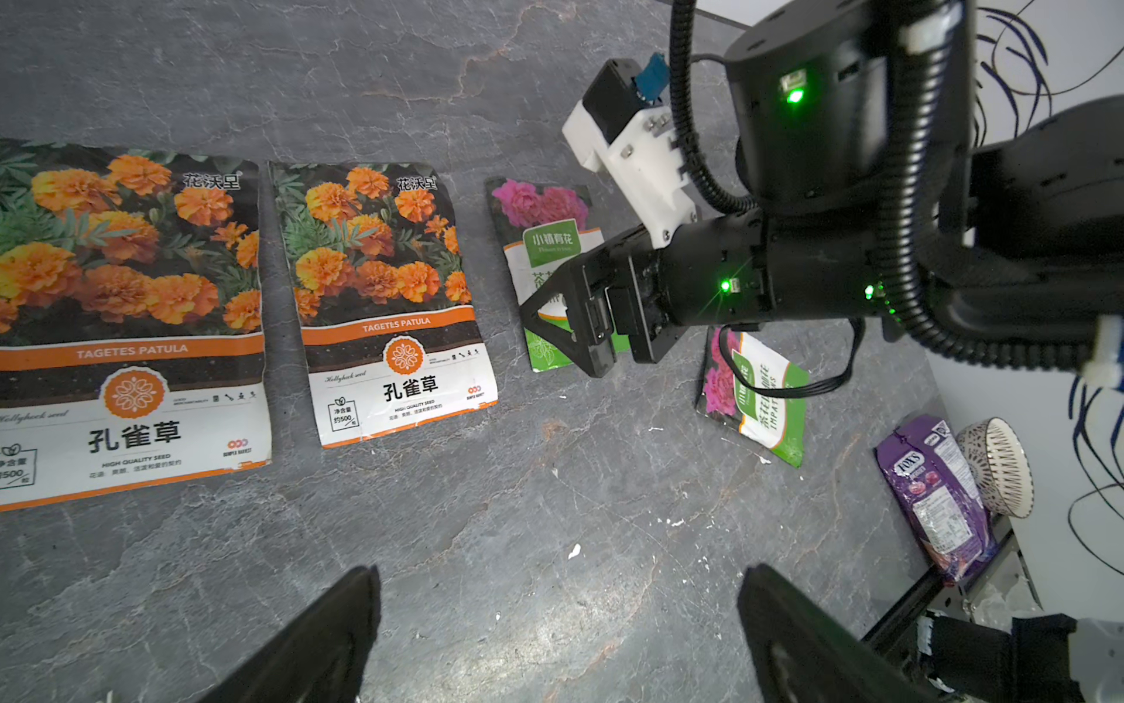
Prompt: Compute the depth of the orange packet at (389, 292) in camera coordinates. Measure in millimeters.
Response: 262 mm

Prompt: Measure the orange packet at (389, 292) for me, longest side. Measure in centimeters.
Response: 17.3 cm

